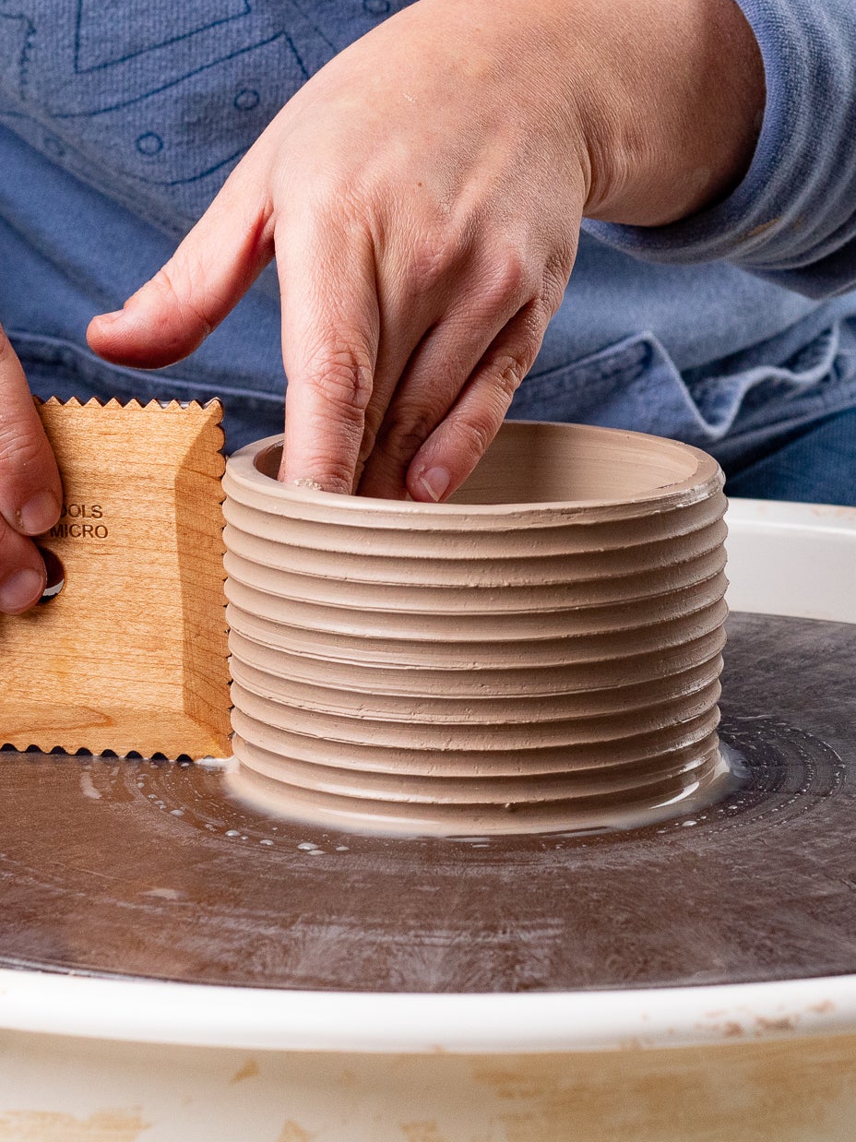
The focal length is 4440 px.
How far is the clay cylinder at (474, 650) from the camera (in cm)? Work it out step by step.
Opposite edges: (226, 619), (725, 619)
Physical size ≈ 10.5 cm
Size in the image = 725 - 226 = 499 px
Depth = focal length * physical size / size in the image = 4440 * 10.5 / 499 = 93.4 cm
